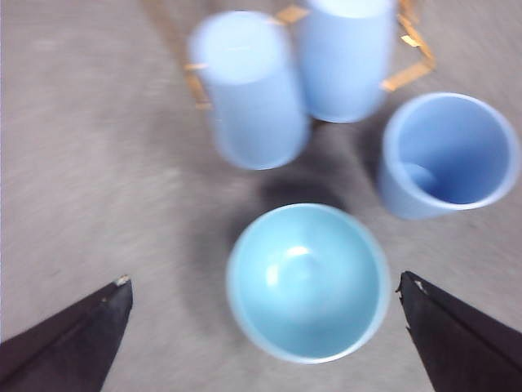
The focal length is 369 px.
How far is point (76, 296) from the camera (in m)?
0.307
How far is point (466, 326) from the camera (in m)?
0.086
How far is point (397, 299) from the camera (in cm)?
31.8
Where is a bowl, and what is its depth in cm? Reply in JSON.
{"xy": [308, 281], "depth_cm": 30.8}
